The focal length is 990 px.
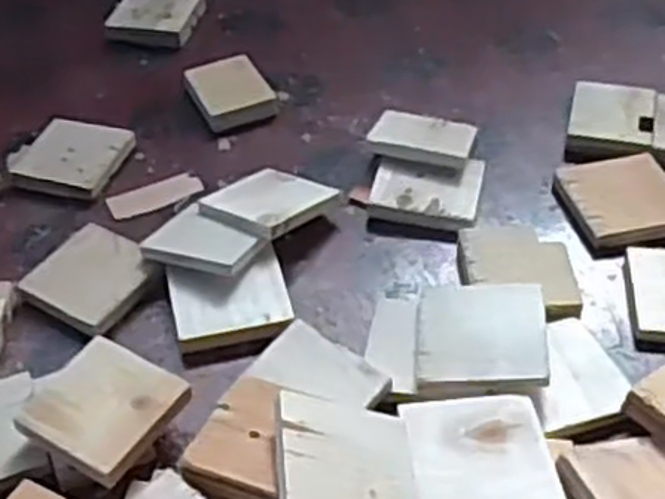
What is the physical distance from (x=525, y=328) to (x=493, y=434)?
0.302ft

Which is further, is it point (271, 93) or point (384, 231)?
point (271, 93)

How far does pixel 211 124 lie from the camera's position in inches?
36.91

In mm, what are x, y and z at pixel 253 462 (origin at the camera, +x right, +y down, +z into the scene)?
(-50, 134, 621)

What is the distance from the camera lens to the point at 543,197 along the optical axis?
86.4 cm

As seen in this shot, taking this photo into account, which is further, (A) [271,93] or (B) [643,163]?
(A) [271,93]

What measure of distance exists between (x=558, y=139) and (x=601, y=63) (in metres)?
0.137

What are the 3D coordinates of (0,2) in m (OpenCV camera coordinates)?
(-0.391, -0.291, 1.128)

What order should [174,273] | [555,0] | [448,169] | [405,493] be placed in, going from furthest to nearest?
[555,0] → [448,169] → [174,273] → [405,493]

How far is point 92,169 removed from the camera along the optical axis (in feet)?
2.898

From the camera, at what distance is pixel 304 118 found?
3.130ft

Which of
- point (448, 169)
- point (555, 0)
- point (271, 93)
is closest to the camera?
point (448, 169)

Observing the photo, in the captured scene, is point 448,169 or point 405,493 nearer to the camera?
point 405,493

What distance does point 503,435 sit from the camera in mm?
648

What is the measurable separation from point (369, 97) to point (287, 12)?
183 mm

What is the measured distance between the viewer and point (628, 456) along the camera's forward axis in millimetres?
637

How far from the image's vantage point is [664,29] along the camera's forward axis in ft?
3.413

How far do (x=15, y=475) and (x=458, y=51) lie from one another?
632 mm

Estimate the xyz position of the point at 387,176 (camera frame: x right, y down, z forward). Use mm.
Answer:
(47, -63, 856)

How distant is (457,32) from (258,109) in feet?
0.848

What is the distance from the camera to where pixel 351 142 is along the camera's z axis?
911 millimetres

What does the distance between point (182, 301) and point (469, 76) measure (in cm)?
41.6

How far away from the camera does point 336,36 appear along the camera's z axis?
3.491ft
